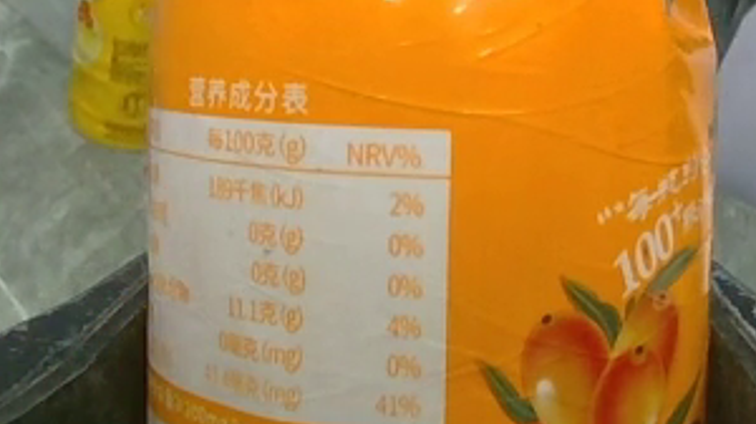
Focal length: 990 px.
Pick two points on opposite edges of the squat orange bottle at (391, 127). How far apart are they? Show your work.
Physical size ≈ 5.4 cm
Edge pixels: (152, 126), (709, 130)
Apparent size = √((709 − 152)² + (130 − 126)²) = 557 px
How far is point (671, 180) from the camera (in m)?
0.092
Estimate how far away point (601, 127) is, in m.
0.086
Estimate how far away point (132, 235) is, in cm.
52.8
